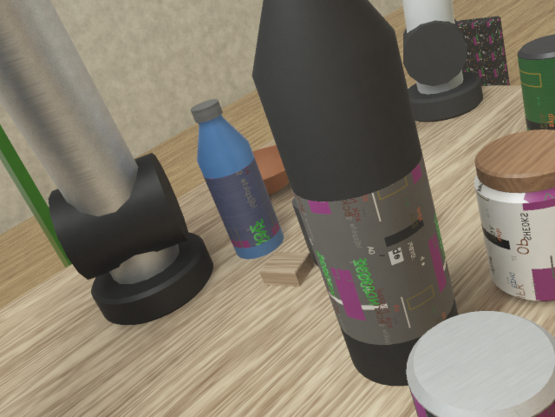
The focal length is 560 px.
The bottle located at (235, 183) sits 22.7 in from the camera.
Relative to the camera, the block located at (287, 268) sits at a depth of 21.4 in.
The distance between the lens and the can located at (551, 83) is 22.7 in.
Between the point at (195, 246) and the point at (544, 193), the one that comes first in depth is the point at (544, 193).
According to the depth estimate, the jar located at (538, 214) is 14.8 in from the camera.
